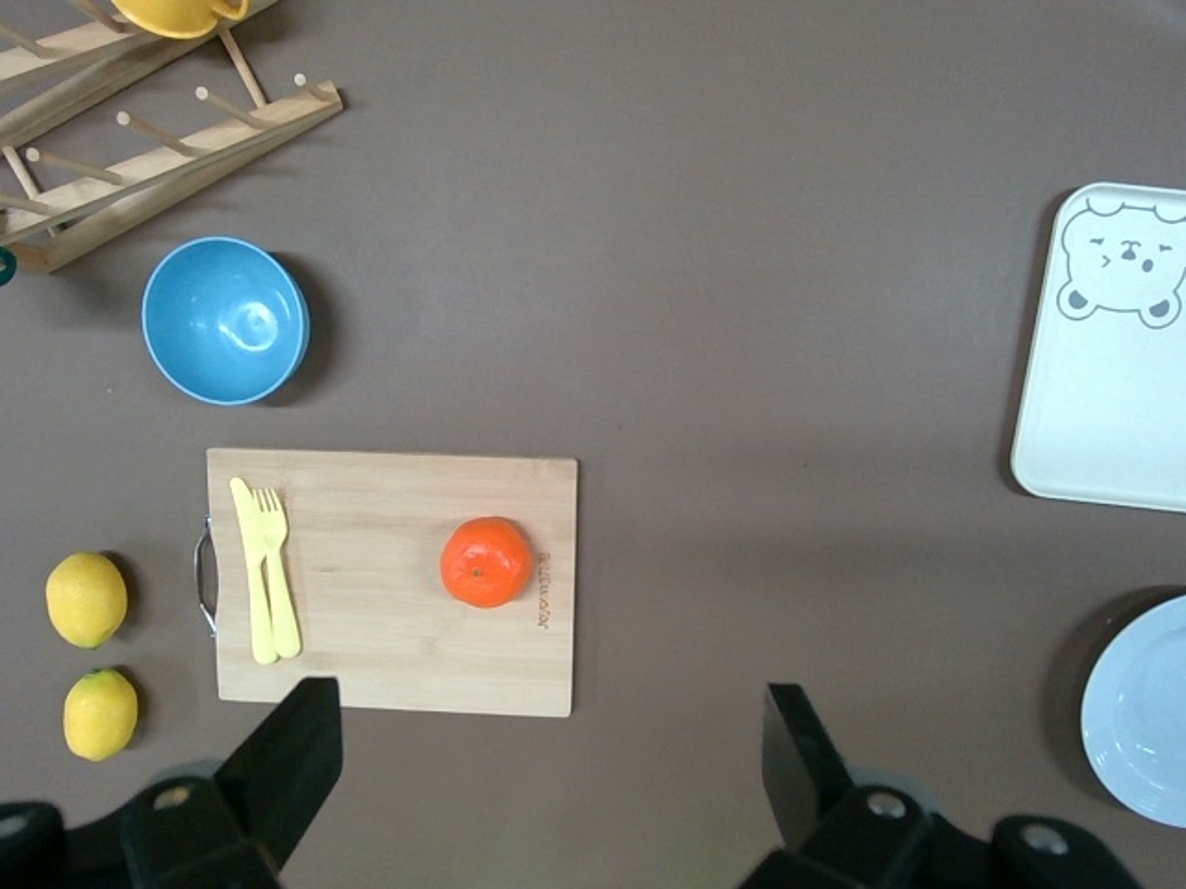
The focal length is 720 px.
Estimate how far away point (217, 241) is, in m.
0.573
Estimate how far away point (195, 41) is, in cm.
59.3
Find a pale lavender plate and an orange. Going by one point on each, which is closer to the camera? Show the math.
Pale lavender plate: at (1149, 713), depth ≈ 63.8 cm
Orange: at (488, 562), depth ≈ 57.9 cm
Compare the depths: 57.9 < 63.8
Answer: orange
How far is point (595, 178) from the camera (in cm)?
60.4
